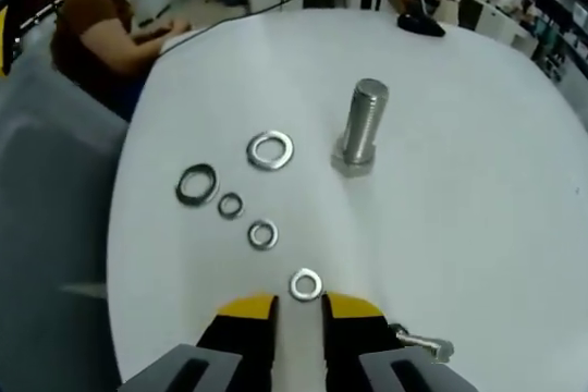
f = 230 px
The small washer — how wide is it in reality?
0.02 m
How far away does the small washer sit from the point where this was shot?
0.13 m
